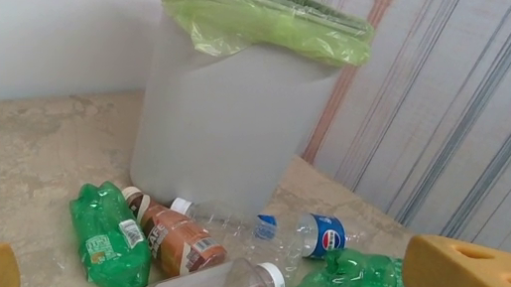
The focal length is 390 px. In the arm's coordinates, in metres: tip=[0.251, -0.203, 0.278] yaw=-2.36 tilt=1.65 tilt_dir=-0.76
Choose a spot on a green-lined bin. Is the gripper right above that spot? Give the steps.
Green-lined bin: at (217, 127)
Spot straight below the gripper: below the image
Offset right in the image: about 0.044 m
Offset up in the image: about 0.338 m
Image right, in the arm's axes = (cos(yaw), sin(yaw)) = (cos(-2.36), sin(-2.36)) = (-0.710, -0.704)
Image up, in the arm's axes = (-sin(yaw), cos(yaw)) = (0.704, -0.710)
Move = offset right * image right + offset up * image up = 0.044 * (-0.710, -0.704) + 0.338 * (0.704, -0.710) = (0.207, -0.271) m
Target = tip + move = (0.251, -0.203) + (0.207, -0.271) = (0.458, -0.474) m
Length of the move = sqrt(0.207^2 + (-0.271)^2) = 0.341 m
Lined up (within 0.02 m)? 0.341 >= 0.02, so no
